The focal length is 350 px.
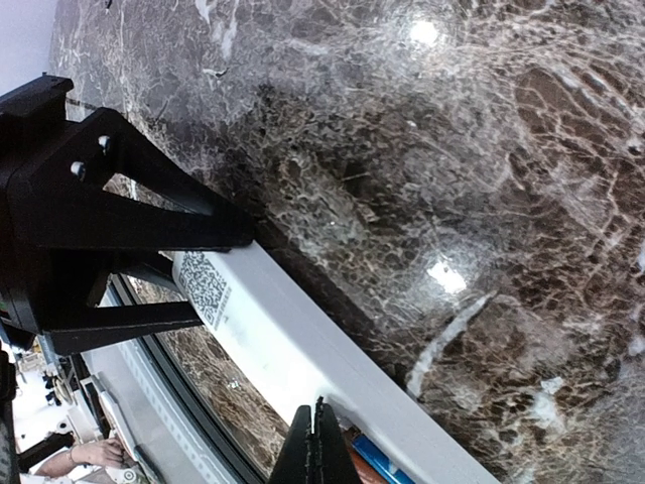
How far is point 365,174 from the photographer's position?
93 mm

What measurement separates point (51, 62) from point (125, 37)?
344mm

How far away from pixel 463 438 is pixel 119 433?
1.892 feet

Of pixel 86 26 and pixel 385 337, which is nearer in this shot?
pixel 385 337

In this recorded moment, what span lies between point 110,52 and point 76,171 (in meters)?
0.18

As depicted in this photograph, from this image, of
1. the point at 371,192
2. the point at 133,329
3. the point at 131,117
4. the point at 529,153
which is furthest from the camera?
the point at 131,117

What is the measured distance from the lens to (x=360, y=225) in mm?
98

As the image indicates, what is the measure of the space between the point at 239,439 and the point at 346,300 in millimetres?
142

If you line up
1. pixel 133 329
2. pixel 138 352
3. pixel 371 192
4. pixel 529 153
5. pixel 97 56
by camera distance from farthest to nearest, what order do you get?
pixel 138 352 → pixel 97 56 → pixel 133 329 → pixel 371 192 → pixel 529 153

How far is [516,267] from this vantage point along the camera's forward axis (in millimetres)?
72

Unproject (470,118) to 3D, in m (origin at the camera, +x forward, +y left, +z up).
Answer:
(0.071, -0.036, 0.029)

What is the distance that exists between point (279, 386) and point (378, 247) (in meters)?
0.06

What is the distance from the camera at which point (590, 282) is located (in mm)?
60

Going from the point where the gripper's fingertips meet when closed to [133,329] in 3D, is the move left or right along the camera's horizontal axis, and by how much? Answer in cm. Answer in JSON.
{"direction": "left", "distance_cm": 6.9}

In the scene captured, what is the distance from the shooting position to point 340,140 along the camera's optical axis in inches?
3.77

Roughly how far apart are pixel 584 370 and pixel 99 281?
0.561 feet

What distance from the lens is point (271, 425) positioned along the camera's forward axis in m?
0.16

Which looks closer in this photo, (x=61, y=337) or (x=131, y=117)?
(x=61, y=337)

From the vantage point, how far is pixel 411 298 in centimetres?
9.3

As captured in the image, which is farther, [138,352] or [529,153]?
[138,352]

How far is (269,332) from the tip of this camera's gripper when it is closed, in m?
0.03

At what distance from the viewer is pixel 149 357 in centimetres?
25.7

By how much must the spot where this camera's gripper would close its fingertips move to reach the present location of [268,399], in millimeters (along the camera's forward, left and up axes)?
(18, 16, -3)

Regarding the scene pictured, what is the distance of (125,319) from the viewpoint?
11.6cm

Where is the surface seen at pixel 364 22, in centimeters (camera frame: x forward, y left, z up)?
(8.1, -1.4, 6.0)

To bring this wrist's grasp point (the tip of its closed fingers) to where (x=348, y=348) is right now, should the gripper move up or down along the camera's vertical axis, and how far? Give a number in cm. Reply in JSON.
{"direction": "up", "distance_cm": 2.0}

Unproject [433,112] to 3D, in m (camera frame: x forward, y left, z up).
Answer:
(0.076, -0.029, 0.032)
